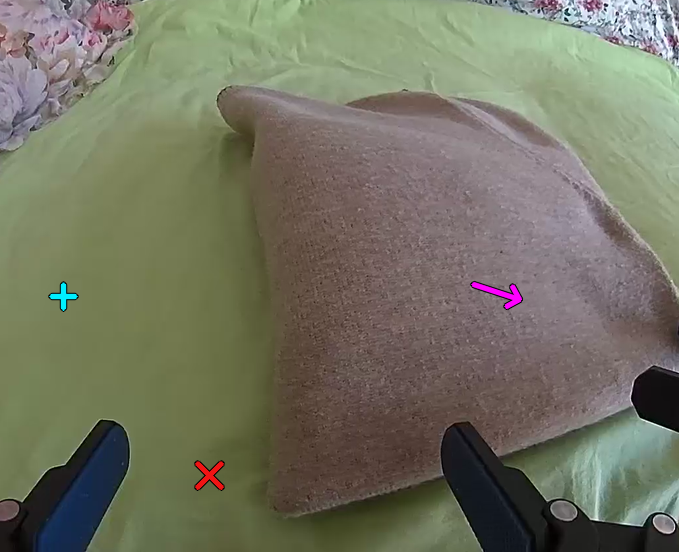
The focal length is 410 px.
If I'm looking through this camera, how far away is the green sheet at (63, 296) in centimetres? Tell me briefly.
The camera sees the green sheet at (63, 296) at a depth of 20.5 cm.

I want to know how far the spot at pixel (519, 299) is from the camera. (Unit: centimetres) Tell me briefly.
From the lens, the spot at pixel (519, 299) is about 16.1 cm away.

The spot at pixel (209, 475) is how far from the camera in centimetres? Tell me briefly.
The spot at pixel (209, 475) appears at a camera distance of 14.5 cm.

